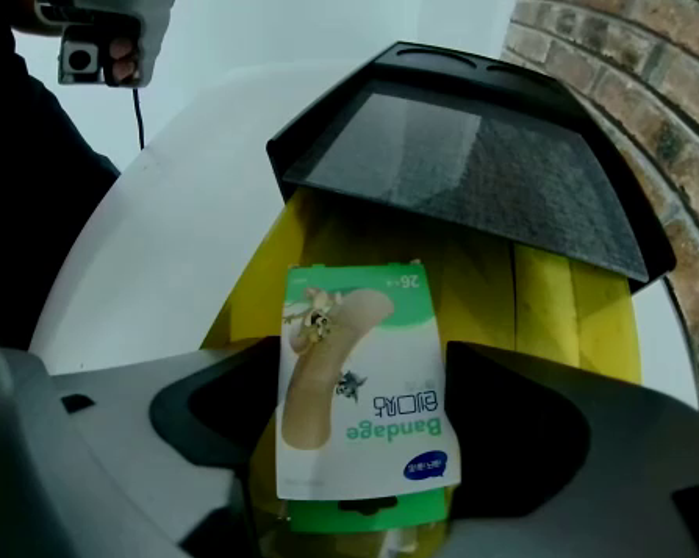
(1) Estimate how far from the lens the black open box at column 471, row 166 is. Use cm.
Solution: roughly 10.6 cm
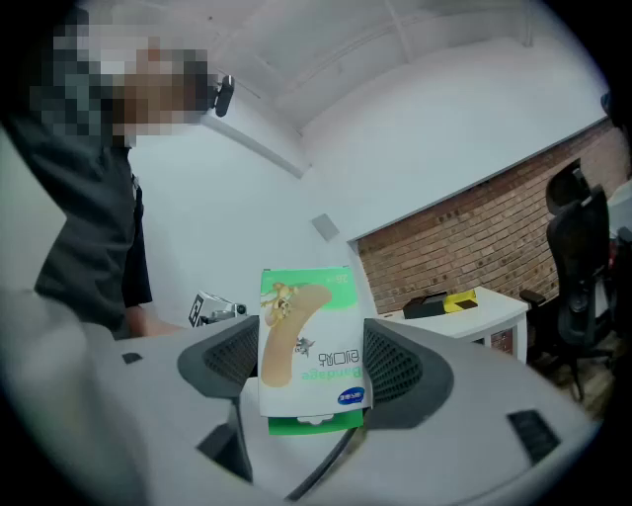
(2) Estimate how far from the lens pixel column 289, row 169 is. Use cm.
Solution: roughly 125.2 cm
